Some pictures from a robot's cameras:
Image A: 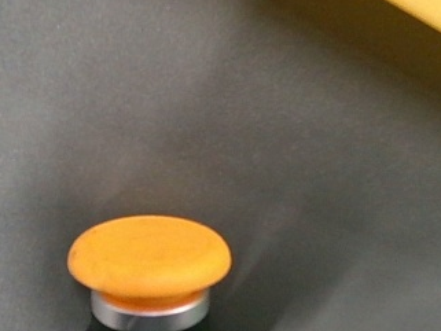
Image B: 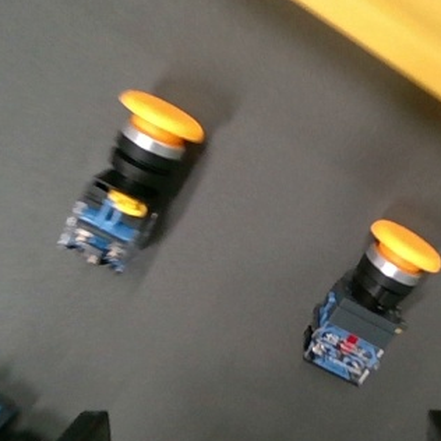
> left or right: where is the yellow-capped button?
right
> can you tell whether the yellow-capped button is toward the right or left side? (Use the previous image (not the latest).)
left
